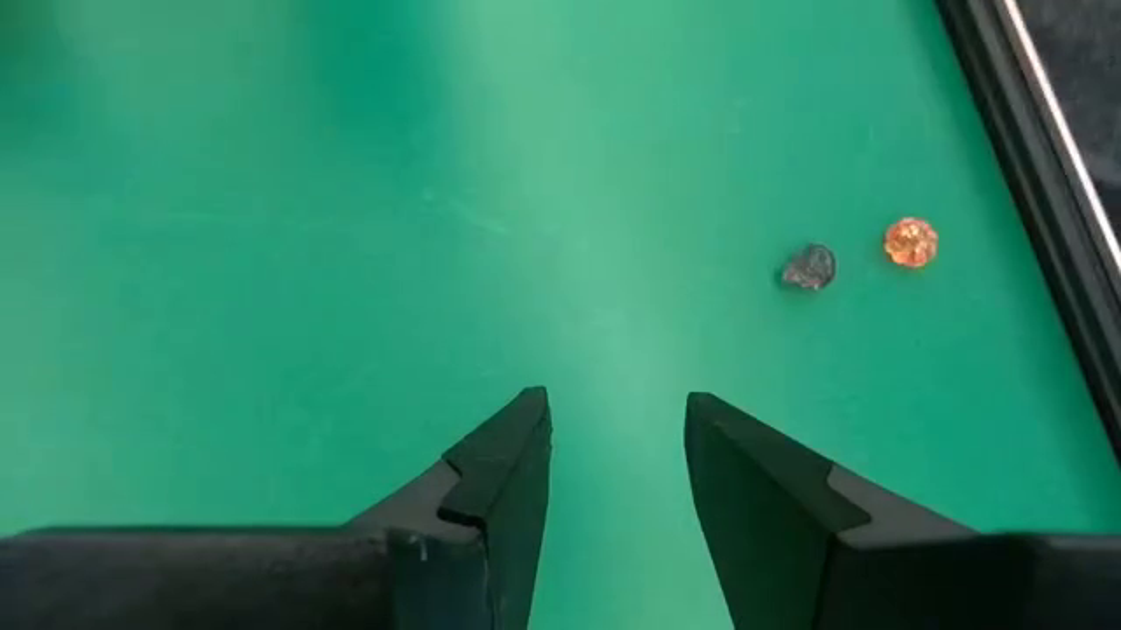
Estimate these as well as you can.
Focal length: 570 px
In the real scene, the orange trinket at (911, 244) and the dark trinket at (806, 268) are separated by 0.06 m, point to point.
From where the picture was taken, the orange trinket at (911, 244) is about 0.28 m away.
